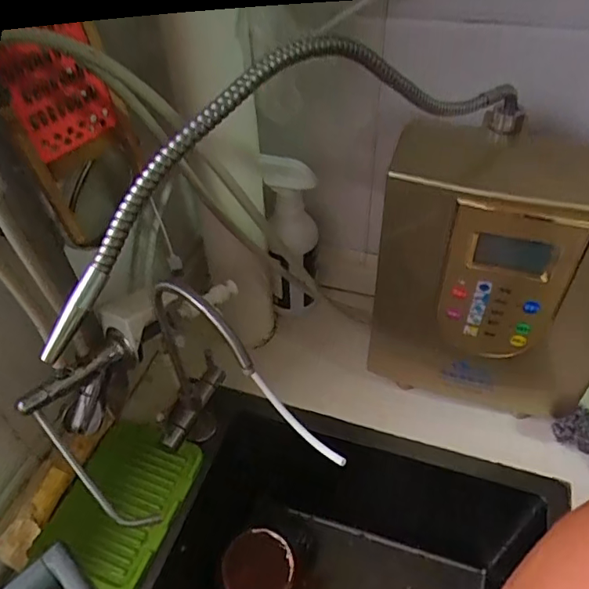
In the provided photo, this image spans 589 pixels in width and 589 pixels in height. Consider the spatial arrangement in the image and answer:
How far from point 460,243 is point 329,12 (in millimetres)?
259

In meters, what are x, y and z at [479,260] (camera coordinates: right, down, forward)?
(0.162, -0.030, 0.452)

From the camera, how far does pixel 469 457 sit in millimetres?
578

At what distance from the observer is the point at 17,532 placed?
1.449 ft

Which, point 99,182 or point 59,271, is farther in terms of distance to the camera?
point 99,182

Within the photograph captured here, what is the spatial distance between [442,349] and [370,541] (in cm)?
29.7

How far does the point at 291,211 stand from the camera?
616mm

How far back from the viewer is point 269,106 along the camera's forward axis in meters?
0.489

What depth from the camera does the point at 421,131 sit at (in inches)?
16.69

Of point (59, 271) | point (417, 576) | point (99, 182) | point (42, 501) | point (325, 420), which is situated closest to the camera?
point (59, 271)

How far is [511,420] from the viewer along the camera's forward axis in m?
0.606

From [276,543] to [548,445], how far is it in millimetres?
326

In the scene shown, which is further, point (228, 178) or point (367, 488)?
point (367, 488)

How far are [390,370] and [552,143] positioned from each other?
31.2cm

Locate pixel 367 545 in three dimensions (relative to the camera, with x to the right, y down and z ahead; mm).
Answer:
(102, 348, 719)

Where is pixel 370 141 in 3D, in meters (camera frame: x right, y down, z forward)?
(0.082, -0.165, 0.560)

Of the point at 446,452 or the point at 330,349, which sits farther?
the point at 330,349

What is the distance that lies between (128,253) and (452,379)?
0.398 m

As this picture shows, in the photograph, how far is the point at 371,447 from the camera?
1.951 ft

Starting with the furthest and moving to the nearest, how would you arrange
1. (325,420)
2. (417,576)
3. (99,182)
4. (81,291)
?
(417,576) → (325,420) → (99,182) → (81,291)

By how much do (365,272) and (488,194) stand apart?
0.339 m

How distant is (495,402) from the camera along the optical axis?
0.610m

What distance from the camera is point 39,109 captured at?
1.256ft
